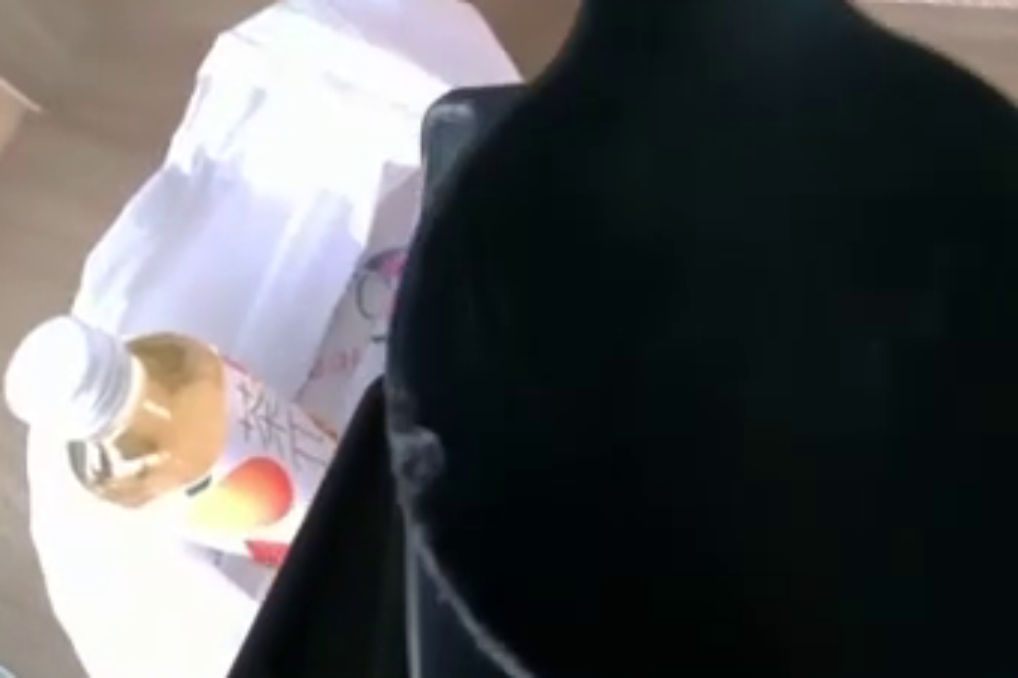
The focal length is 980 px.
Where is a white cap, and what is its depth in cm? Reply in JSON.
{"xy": [70, 371], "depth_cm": 32.8}
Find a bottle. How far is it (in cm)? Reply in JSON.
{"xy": [195, 446], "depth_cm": 35.7}
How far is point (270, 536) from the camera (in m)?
0.401
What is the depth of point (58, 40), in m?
0.701
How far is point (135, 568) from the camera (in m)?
0.408
